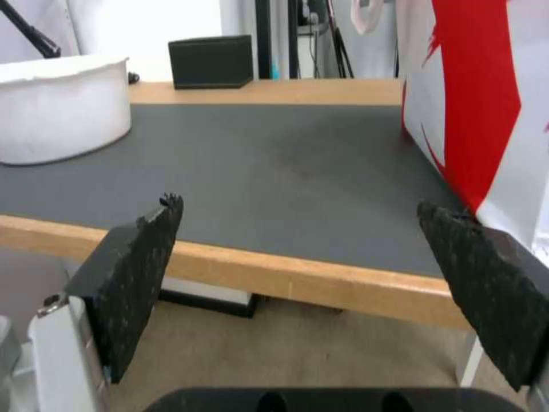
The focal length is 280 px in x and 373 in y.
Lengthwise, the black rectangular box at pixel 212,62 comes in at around 8.7 in.
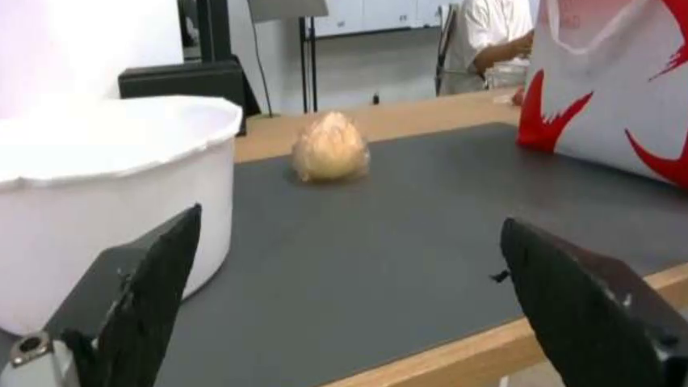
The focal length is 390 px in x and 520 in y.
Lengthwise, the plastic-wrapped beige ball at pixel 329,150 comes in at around 3.6 in.
